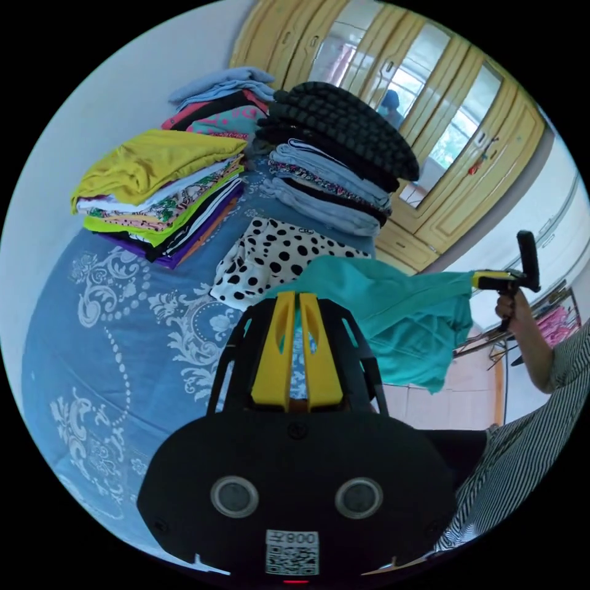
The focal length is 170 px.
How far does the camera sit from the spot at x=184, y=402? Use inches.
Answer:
roughly 15.9 in
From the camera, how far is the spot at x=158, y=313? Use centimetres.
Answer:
roughly 48.6 cm
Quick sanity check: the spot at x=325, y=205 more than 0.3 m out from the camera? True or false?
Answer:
true
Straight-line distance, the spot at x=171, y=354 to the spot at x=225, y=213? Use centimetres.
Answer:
roughly 63.3 cm
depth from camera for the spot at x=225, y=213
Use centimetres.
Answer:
roughly 70.6 cm
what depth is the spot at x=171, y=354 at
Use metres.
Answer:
roughly 0.449 m
